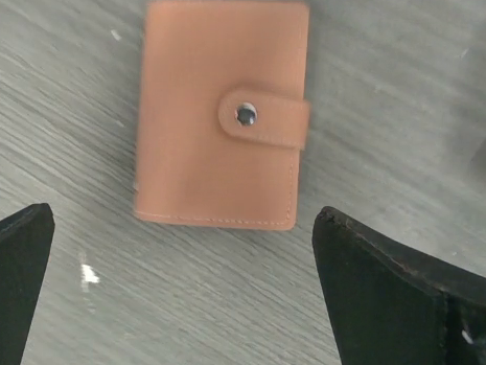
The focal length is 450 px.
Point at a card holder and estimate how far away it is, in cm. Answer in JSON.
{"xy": [222, 108], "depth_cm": 20.2}
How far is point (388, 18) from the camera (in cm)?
21.4
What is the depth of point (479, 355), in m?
0.07
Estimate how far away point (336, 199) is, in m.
0.22
